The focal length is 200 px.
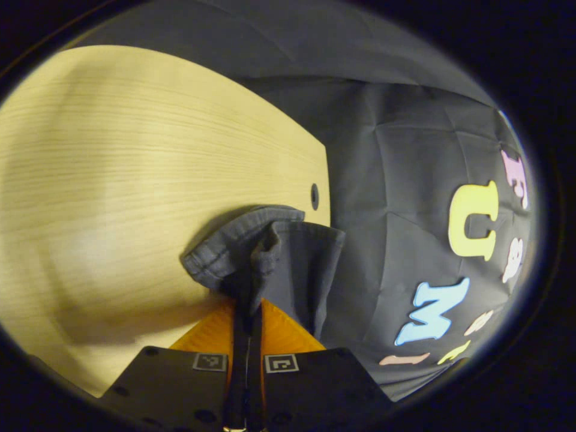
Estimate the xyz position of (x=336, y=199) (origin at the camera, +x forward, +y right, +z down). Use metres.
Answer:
(0.719, 0.187, -0.071)

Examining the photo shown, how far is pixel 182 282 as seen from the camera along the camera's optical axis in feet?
0.384

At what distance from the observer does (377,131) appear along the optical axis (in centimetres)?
68.4

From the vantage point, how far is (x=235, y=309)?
116 millimetres

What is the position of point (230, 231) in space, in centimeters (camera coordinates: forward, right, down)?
(14.4, -4.5, 1.4)

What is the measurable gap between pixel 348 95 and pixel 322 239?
912 mm

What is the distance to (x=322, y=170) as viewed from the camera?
49.4 cm

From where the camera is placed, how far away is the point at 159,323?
94mm

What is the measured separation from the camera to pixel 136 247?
0.088 metres

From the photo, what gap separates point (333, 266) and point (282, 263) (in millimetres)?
53

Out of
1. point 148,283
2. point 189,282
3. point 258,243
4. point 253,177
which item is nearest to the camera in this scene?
point 148,283

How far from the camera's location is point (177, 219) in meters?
0.116

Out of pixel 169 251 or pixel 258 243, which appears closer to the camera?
pixel 169 251

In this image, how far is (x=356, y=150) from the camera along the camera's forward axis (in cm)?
71.0

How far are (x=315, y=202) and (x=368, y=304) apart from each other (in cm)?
55.8

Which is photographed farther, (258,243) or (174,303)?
(258,243)

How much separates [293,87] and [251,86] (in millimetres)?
219
